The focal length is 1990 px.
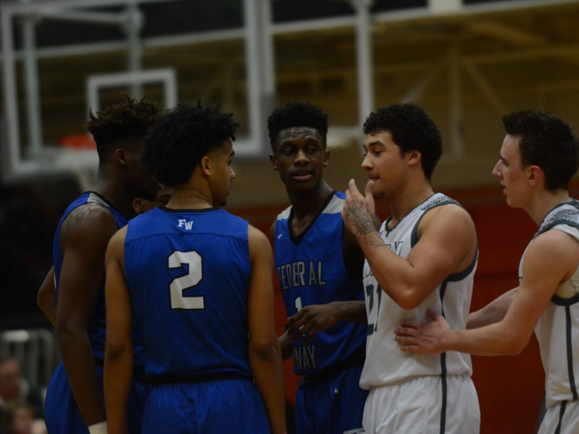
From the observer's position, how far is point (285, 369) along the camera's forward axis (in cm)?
1240

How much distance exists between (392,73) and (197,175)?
21693 mm

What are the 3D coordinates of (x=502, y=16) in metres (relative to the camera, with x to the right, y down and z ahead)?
(2.28, -2.15, 21.26)

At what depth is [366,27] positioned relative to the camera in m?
20.9

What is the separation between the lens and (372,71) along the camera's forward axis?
28.4 m

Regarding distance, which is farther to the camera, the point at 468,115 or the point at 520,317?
the point at 468,115

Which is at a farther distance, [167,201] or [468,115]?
[468,115]

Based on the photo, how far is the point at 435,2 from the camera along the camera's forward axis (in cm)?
2054

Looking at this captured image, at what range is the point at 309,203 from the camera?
9.73 meters

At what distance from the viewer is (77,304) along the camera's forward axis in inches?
317

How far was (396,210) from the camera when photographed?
335 inches

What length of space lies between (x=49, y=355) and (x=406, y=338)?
2009 cm

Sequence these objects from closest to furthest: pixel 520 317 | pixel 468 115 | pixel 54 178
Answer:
pixel 520 317 → pixel 54 178 → pixel 468 115

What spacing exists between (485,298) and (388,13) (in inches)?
383

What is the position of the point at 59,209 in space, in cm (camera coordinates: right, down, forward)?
(-377, -13, 3251)

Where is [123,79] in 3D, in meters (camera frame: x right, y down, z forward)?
(-1.77, -1.47, 21.18)

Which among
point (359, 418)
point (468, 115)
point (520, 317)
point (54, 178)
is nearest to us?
point (520, 317)

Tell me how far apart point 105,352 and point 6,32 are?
1436 centimetres

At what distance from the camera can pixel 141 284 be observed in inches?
301

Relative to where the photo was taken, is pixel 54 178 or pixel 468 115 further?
pixel 468 115

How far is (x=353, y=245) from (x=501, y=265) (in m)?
3.19

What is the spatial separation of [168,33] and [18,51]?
1801 millimetres

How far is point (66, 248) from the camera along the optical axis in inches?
321
